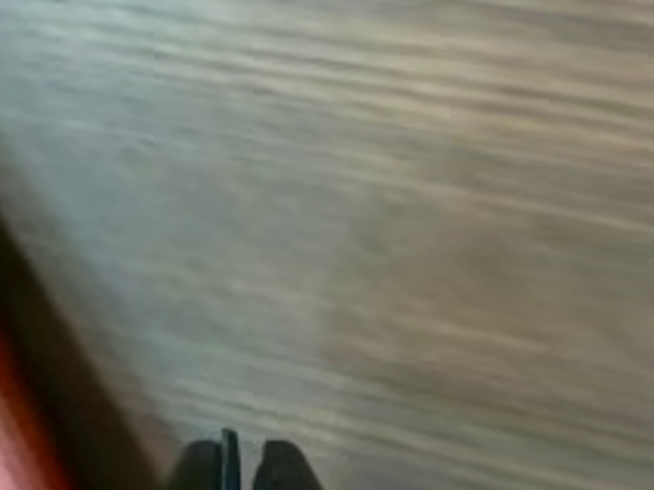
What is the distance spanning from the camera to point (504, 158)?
4.08 inches

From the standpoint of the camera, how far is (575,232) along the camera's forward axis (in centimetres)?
10.4

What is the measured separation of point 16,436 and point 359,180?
0.163ft

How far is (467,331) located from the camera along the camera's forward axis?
110mm

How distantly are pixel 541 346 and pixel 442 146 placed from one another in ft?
0.08

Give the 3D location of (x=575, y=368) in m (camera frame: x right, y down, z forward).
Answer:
(0.025, 0.012, 0.108)

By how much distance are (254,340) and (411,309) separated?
1.9 cm

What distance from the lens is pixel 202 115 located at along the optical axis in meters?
0.11

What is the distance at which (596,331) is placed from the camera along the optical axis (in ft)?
0.35

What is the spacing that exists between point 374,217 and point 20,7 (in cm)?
4.7

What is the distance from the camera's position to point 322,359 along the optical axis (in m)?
0.12

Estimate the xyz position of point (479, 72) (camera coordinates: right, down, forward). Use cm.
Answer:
(1.5, -1.8, 10.2)

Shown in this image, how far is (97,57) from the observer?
0.11 m

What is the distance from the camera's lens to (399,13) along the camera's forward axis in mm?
102

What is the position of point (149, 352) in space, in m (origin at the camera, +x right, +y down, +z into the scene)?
(-0.021, 0.012, 0.119)

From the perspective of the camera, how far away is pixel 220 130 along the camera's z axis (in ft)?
0.36
